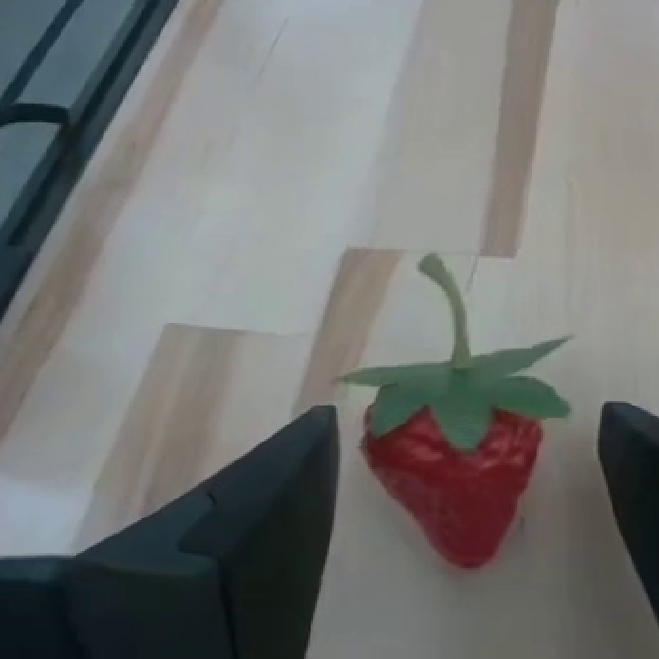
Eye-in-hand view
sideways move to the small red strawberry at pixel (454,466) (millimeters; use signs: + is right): -4
